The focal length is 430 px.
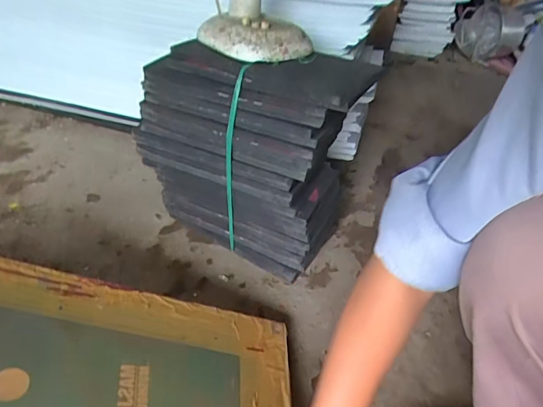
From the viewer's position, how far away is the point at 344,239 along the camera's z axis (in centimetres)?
81.2

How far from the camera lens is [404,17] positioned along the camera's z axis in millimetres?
1916

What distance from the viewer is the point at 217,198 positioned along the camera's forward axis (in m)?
0.695

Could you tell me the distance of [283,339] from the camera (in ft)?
1.912

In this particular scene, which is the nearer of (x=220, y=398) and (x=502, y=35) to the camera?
(x=220, y=398)

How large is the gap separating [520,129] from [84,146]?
38.96 inches

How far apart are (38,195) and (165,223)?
11.11 inches

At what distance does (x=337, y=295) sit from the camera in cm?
69.8

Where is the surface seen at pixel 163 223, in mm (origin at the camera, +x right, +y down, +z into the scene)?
(-207, 39, 816)

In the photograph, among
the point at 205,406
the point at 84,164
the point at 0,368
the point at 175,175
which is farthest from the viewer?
the point at 84,164

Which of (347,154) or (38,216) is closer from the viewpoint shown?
(38,216)

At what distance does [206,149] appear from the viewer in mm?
651

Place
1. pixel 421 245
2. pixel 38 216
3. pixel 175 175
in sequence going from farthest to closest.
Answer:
pixel 38 216, pixel 175 175, pixel 421 245

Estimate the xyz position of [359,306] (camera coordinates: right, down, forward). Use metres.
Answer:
(0.074, 0.087, 0.359)

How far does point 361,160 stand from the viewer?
1.147m

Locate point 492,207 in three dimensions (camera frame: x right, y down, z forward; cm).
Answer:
(13.6, 0.3, 26.2)

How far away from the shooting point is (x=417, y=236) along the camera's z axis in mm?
295

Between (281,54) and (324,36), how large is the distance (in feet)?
0.882

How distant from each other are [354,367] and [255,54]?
0.443m

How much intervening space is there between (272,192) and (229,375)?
0.844ft

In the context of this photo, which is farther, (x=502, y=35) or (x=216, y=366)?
(x=502, y=35)

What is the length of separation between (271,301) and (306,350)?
0.336 feet

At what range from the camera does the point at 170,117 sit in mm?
637
